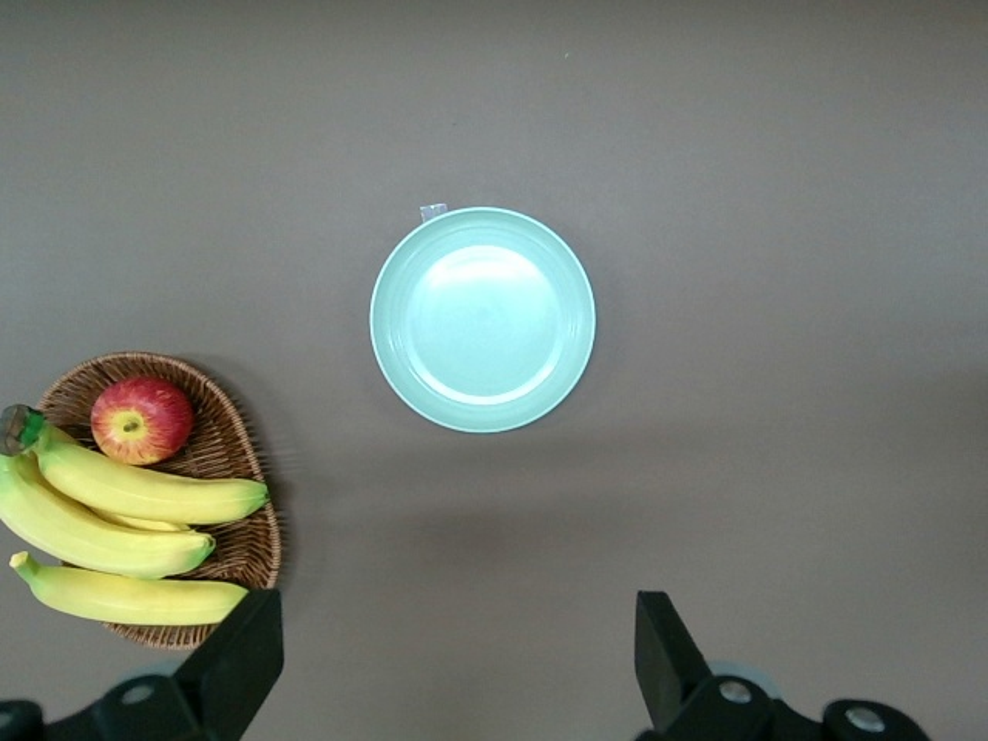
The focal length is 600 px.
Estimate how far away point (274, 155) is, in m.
0.54
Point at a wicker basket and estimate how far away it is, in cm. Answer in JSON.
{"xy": [218, 451], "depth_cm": 55.4}
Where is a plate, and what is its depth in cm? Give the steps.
Pixel: (482, 301)
Edge pixels: (371, 319), (595, 319)
Size in pixels = 595 − 371 = 224 px
Physical size ≈ 19.8 cm
Distance from the camera = focal length × physical size / size in pixels = 600 × 19.8 / 224 = 53.0 cm
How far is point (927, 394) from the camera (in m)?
0.55
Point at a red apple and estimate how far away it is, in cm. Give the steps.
Pixel: (142, 416)
Edge pixels: (142, 377), (142, 463)
Size in pixels = 463 − 377 = 86 px
Physical size ≈ 7.4 cm
Distance from the camera = focal length × physical size / size in pixels = 600 × 7.4 / 86 = 51.6 cm
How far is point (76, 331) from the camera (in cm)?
55.7
